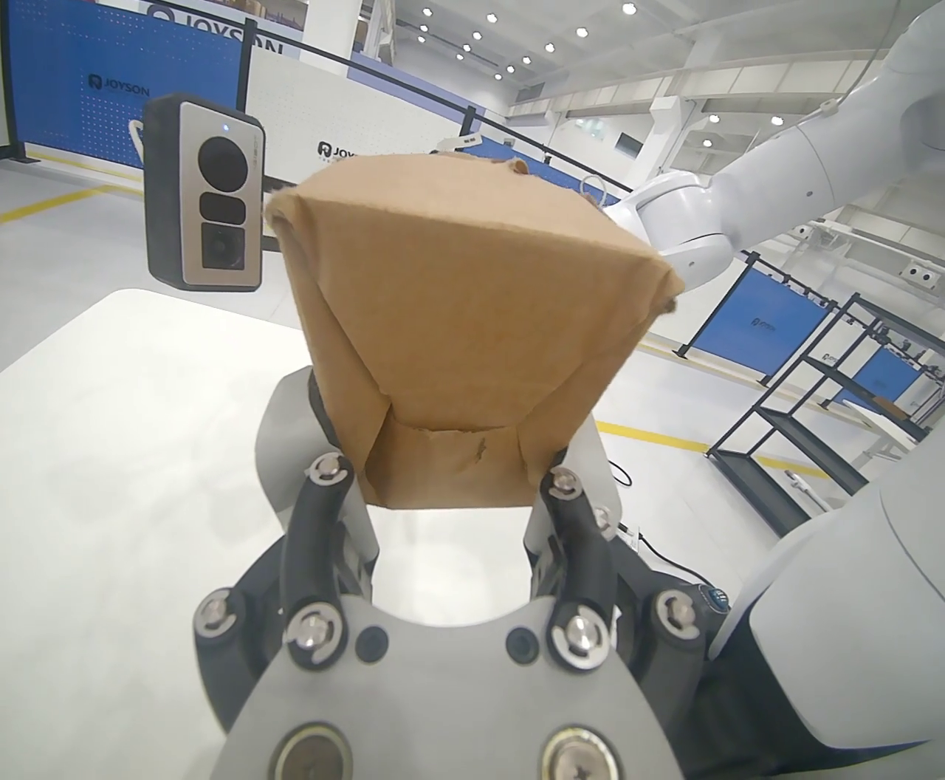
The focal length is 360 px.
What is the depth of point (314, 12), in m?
2.741
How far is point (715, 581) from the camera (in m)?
1.292
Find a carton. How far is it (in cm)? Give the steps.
Position in the image: (457, 318)
Edge pixels: (268, 204), (580, 423)
Apparent size = sqrt((580 - 268)**2 + (423 - 204)**2) = 381 px
Physical size ~ 8.7 cm
Distance = focal length * physical size / apparent size = 360 * 8.7 / 381 = 8.2 cm
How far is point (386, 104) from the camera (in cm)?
225.6
